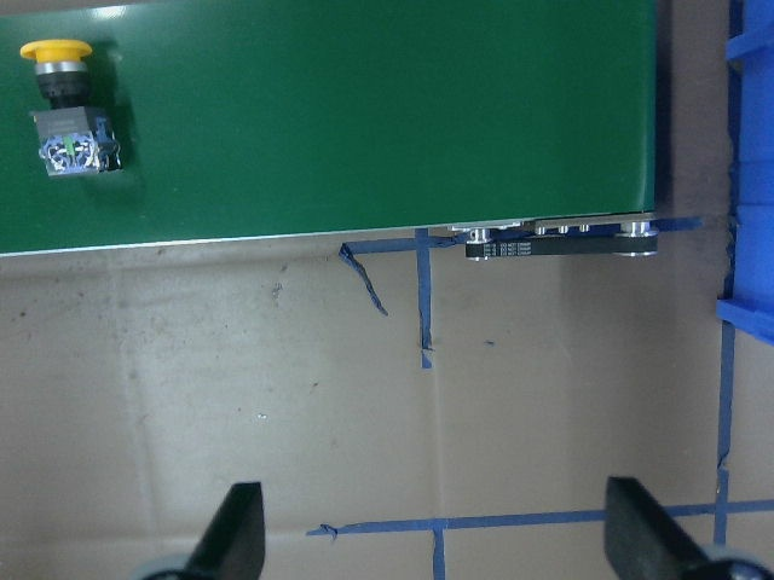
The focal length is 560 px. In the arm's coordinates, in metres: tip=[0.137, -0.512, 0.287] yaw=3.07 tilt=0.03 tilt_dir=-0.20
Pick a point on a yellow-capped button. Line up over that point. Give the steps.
Yellow-capped button: at (57, 48)
Where the gripper would land: (415, 322)
Error right in the picture ≈ -0.215 m
Error up in the picture ≈ 0.190 m
Picture right, in the arm's axes = (cos(yaw), sin(yaw)) = (cos(3.07), sin(3.07)) = (-0.997, 0.072)
Picture up, in the arm's axes = (-sin(yaw), cos(yaw)) = (-0.072, -0.997)
Move = error right × picture right + error up × picture up = -0.215 × (-0.997, 0.072) + 0.190 × (-0.072, -0.997) = (0.201, -0.205) m
New position = tip + move = (0.137, -0.512) + (0.201, -0.205) = (0.338, -0.717) m
Distance to move = √(0.201² + (-0.205)²) = 0.287 m
Lined up before the move (within 0.02 m)? 0.287 ≥ 0.02, so no
